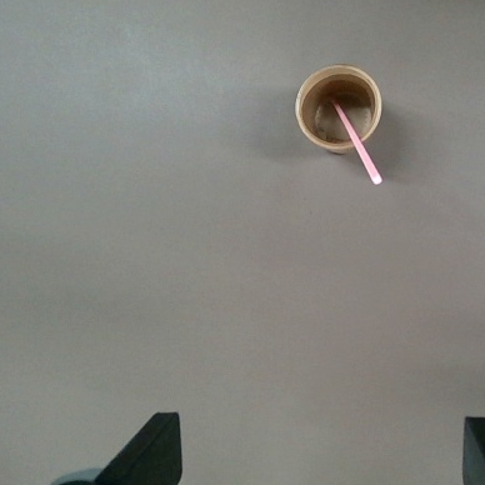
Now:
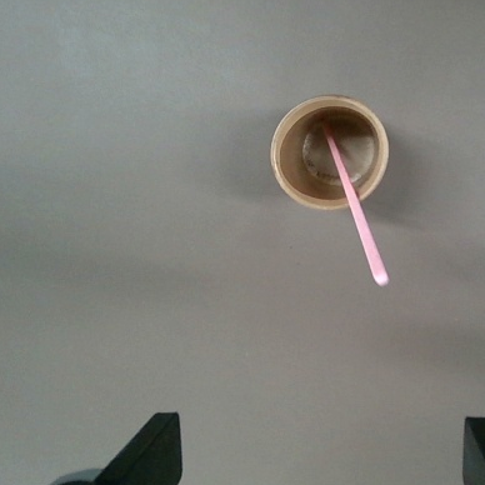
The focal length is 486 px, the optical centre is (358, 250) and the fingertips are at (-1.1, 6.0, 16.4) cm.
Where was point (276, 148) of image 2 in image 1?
[299, 102]
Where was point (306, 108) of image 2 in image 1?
[322, 74]
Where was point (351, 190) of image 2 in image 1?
[355, 135]
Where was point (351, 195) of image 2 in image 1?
[355, 138]
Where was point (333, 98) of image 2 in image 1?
[342, 66]
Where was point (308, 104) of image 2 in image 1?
[323, 70]
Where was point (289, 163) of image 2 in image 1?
[307, 119]
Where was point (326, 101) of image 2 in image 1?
[338, 69]
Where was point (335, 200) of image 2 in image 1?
[342, 143]
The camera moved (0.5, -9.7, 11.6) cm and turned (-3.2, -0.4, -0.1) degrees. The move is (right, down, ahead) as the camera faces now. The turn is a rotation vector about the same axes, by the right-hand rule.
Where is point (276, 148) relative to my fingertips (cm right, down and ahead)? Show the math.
In image 1: (299, 102)
Lens distortion: small
Without the rotation = (299, 102) rotated by (3.2, 0.4, 0.1) degrees = (302, 72)
Shift in y = 72 - 148 = -76 px
Pixels from centre = 72 - 250 = -178 px
Depth = (focal length * move down - pixels from centre * move ahead) / shift = (486 * (-9.7) - (-178) * 11.6) / (-76) = (-4714.2 - (-2064.8)) / (-76) = -2649.4 / (-76) = 34.9 cm
Right of the camera = (x - centre x) * depth / focal length = (276 - 358) * 34.9 / 486 = -5.9 cm
Down from the camera = (y - centre y) * depth / focal length = (148 - 250) * 34.9 / 486 = -7.3 cm
Offset = (right, down, depth) - fingertips = (-5.9, -7.3, 34.9) - (-1.1, 6.0, 16.4) = (-4.8, -13.3, 18.5) cm
Between the fingers? no
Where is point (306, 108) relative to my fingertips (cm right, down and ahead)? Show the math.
In image 1: (322, 74)
Lens distortion: small
Without the rotation = (322, 74) rotated by (3.2, 0.4, 0.1) degrees = (325, 43)
Shift in y = 43 - 108 = -65 px
Pixels from centre = 43 - 250 = -207 px
Depth = (focal length * move down - pixels from centre * move ahead) / shift = (486 * (-9.7) - (-207) * 11.6) / (-65) = (-4714.2 - (-2401.2)) / (-65) = -2313 / (-65) = 35.6 cm
Right of the camera = (x - centre x) * depth / focal length = (306 - 358) * 35.6 / 486 = -3.8 cm
Down from the camera = (y - centre y) * depth / focal length = (108 - 250) * 35.6 / 486 = -10.4 cm
Offset = (right, down, depth) - fingertips = (-3.8, -10.4, 35.6) - (-1.1, 6.0, 16.4) = (-2.7, -16.4, 19.2) cm
Between the fingers? no
